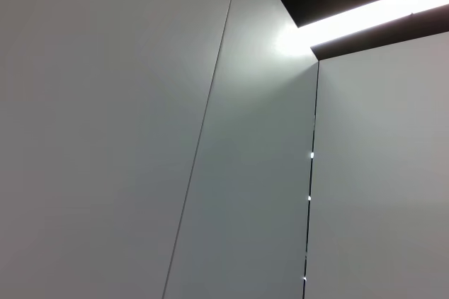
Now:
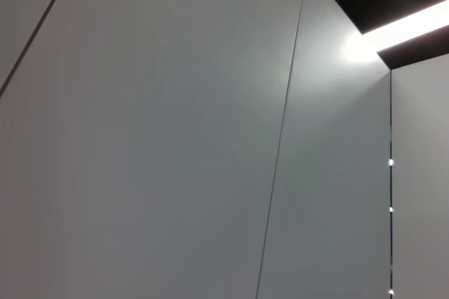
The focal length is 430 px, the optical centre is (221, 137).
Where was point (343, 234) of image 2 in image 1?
[260, 222]
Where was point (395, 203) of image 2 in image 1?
[313, 194]
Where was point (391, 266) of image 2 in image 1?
[305, 253]
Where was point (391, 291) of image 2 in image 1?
[304, 277]
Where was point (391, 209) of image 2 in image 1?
[309, 197]
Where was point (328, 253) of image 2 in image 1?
[245, 241]
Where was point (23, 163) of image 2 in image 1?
out of view
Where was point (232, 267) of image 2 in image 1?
[139, 256]
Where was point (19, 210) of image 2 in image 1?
out of view
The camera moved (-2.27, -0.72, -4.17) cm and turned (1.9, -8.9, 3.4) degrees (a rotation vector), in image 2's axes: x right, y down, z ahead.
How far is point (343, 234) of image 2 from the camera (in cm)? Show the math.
In image 1: (260, 222)
Lens distortion: small
With the camera's turn undone = (260, 222) rotated by (-1.9, 8.9, -3.4) degrees = (335, 235)
Parallax in x = 335 − 343 = -8 px, too small to triangulate
Depth ≈ 78.3 cm
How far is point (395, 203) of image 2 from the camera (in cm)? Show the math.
In image 1: (313, 194)
Lens distortion: small
With the camera's turn undone = (313, 194) rotated by (-1.9, 8.9, -3.4) degrees = (390, 204)
Parallax in x = 390 − 395 = -5 px, too small to triangulate
Depth ≈ 96.6 cm
